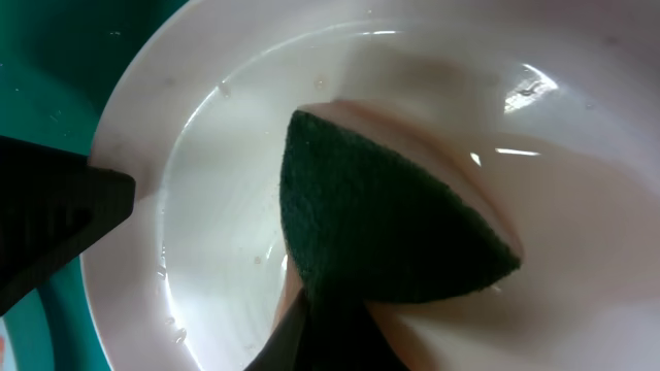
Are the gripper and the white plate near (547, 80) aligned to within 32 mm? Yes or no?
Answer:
No
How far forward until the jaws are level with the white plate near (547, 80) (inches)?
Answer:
0.2 in
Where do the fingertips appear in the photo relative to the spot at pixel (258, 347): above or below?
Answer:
Above
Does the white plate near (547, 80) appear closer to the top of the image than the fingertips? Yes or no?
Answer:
Yes
